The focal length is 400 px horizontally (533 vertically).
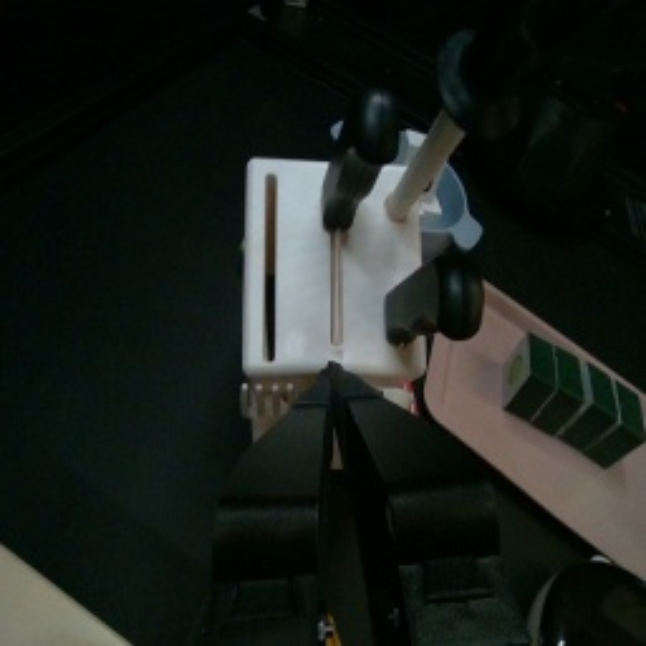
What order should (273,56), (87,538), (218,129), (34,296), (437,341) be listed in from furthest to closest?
(273,56) → (218,129) → (437,341) → (34,296) → (87,538)

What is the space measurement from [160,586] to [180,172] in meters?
0.274

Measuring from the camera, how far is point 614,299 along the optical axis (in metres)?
0.451

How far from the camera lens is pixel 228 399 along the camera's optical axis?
0.267 meters

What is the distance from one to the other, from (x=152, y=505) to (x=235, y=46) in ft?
1.551

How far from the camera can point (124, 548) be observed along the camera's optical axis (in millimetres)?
209

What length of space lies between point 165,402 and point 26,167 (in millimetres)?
205

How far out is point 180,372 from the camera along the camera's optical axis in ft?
0.882

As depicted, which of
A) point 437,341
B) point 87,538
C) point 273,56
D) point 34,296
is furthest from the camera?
point 273,56

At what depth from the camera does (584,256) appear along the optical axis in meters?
0.483

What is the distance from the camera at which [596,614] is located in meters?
0.212

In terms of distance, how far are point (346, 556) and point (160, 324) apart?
0.572ft

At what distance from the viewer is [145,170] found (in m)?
0.361

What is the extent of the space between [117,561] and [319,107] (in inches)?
17.15

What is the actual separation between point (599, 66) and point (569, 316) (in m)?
0.246

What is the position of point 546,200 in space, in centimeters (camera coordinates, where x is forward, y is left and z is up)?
(48.5, -27.5, 11.7)

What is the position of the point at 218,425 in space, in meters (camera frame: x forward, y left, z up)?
(0.257, 0.069, -0.048)

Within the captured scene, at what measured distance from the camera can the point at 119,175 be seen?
0.349 metres

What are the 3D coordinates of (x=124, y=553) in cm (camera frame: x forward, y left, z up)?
(20.7, 10.5, -9.1)

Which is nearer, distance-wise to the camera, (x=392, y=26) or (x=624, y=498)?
(x=624, y=498)

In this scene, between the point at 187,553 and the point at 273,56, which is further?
the point at 273,56

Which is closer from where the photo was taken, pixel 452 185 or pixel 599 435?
pixel 599 435

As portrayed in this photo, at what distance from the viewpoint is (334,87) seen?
539 millimetres
